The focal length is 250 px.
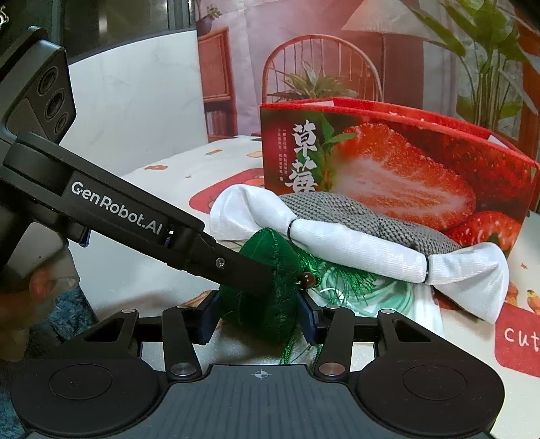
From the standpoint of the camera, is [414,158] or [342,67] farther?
[342,67]

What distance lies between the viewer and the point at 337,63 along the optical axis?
1.903 feet

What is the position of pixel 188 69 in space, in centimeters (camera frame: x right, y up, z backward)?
(-35.2, 84.0, -103.6)

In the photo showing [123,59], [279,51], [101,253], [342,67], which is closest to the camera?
[101,253]

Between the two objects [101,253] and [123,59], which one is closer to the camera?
[101,253]

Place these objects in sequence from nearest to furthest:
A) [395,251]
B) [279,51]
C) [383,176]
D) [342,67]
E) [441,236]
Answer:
[395,251]
[441,236]
[383,176]
[342,67]
[279,51]

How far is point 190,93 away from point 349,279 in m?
1.261

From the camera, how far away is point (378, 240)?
17.4 cm

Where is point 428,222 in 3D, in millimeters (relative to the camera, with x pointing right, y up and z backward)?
(172, 14, -213)

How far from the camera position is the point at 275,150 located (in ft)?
0.967

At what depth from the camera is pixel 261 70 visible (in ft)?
2.462

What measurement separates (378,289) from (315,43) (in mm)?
743

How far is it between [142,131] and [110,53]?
1.617 feet

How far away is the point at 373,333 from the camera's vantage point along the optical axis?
82 mm

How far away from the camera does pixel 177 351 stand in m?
0.064

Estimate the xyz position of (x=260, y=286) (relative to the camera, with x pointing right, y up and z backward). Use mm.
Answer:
(1, -25, -126)

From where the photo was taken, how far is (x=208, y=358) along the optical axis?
157 millimetres

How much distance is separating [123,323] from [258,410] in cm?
5.7

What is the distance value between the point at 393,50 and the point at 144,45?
44.53 inches

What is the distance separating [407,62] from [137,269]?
0.737 metres

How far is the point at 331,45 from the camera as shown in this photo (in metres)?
0.555

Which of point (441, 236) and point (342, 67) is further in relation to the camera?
point (342, 67)

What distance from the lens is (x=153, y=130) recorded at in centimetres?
113.8
